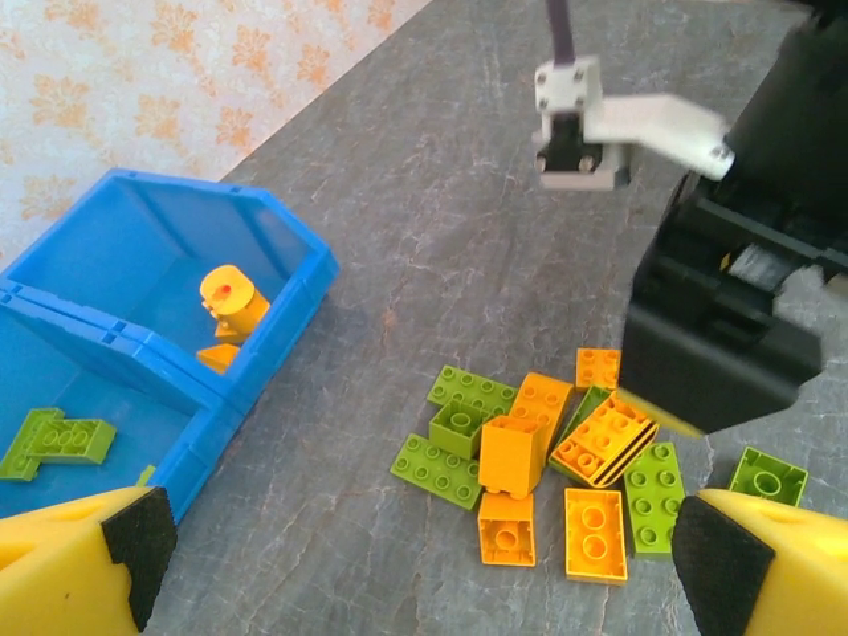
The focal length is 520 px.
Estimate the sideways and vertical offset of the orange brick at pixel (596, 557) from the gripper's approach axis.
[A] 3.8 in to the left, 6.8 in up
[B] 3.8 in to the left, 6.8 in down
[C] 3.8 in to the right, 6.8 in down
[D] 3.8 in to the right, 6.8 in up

C

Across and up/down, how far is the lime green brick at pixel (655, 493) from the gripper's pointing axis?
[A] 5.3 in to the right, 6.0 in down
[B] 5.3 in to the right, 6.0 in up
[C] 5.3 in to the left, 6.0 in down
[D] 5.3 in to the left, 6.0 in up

A

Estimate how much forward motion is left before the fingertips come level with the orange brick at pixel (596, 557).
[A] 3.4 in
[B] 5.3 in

B

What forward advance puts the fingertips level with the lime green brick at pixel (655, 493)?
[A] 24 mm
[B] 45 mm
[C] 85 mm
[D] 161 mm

D

